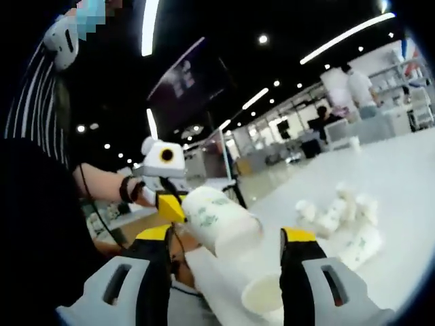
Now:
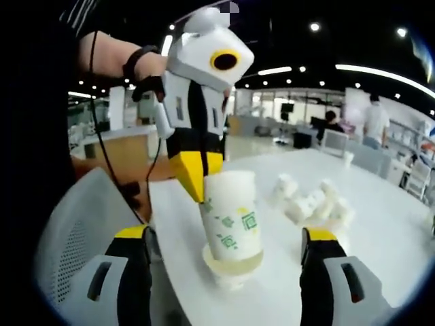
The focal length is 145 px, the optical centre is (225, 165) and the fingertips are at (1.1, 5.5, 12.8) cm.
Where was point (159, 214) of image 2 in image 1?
[200, 277]
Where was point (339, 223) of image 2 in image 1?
[366, 221]
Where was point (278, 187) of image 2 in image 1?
[299, 217]
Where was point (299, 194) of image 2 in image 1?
[320, 212]
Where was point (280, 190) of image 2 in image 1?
[302, 218]
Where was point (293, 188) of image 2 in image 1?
[312, 210]
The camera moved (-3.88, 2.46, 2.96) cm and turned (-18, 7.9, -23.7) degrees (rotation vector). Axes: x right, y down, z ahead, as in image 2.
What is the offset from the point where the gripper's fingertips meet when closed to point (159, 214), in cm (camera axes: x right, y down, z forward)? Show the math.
In image 1: (200, 277)
Lens distortion: too large to triangulate
Estimated depth: about 30.1 cm
Right of the camera: about -15.5 cm
Down from the camera: about 11.7 cm
Offset = (right, down, depth) - fingertips = (-15.5, 11.7, 30.1) - (1.1, 5.5, 12.8) = (-16.6, 6.2, 17.3) cm
If I closed now, would that point be between the fingertips? no
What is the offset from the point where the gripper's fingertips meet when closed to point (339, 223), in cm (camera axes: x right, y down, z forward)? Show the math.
In image 1: (366, 221)
Lens distortion: large, but it has little effect on this depth
Without the rotation = (366, 221) rotated by (18, -7.9, 23.7) degrees = (302, 208)
Shift in x = 302 - 339 = -37 px
Pixels from centre = 302 - 225 = 77 px
Depth = (focal length * move right - pixels from centre * move ahead) / shift = (145 * (-3.88) - 77 * 2.96) / (-37) = (-562.6 - 227.92) / (-37) = -790.52 / (-37) = 21.4 cm
Right of the camera: about 23.9 cm
Down from the camera: about 12.1 cm
Offset = (right, down, depth) - fingertips = (23.9, 12.1, 21.4) - (1.1, 5.5, 12.8) = (22.8, 6.6, 8.6) cm
If I closed now, would that point be between the fingertips? no
